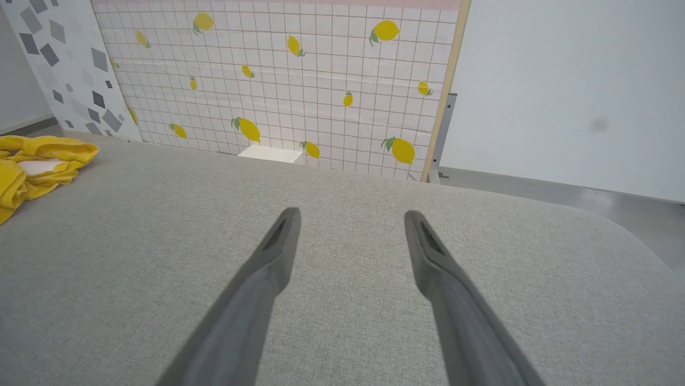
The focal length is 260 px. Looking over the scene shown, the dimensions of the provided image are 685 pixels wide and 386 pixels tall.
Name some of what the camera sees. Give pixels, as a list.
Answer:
- garment (32,171)

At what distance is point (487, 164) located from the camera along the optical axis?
1.040 meters

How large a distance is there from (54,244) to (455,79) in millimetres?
1055

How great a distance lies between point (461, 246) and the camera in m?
0.303

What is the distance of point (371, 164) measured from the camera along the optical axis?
0.961m

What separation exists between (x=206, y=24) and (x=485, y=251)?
1006 mm

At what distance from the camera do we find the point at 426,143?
2.849 ft

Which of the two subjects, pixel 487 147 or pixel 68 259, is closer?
pixel 68 259

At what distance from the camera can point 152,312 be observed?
22.2 cm

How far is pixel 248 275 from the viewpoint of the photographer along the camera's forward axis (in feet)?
0.235

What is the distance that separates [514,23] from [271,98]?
0.812 metres

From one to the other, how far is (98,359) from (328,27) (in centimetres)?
84.3

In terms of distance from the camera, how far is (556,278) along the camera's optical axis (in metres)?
0.273

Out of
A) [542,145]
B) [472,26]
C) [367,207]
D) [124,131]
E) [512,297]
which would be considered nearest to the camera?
[512,297]

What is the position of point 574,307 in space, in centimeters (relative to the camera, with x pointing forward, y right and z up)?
(24.4, 22.2, -11.1)

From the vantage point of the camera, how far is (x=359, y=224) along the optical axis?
324 millimetres

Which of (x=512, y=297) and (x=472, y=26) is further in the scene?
(x=472, y=26)

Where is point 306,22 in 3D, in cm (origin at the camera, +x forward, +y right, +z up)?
(76.6, -10.5, 49.5)
